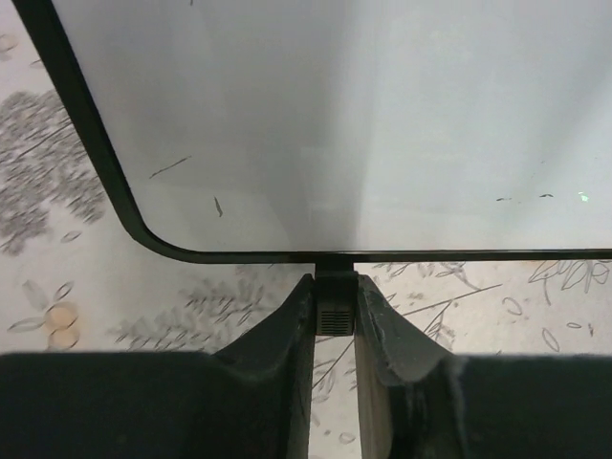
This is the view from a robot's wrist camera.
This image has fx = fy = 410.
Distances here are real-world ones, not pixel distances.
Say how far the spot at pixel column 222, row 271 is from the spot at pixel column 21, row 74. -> Approx. 0.100 m.
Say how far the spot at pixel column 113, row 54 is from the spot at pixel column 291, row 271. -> Approx. 0.103 m.
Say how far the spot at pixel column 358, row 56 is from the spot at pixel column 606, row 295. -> Approx. 0.176 m.
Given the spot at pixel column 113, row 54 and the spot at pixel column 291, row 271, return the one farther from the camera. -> The spot at pixel column 291, row 271.
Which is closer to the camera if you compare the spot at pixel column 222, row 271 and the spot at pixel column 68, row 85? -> The spot at pixel column 68, row 85.
